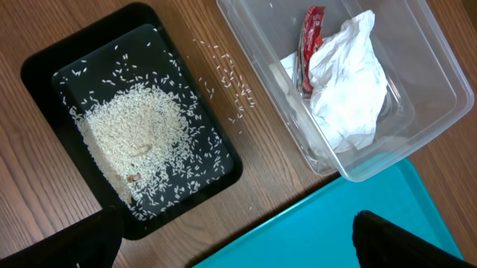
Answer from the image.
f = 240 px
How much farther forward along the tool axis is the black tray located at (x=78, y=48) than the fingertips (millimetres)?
277 millimetres

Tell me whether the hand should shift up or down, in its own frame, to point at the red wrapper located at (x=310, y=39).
up

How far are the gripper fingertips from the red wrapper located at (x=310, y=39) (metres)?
0.315 metres

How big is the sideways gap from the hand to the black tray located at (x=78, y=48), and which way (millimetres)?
left 221 millimetres

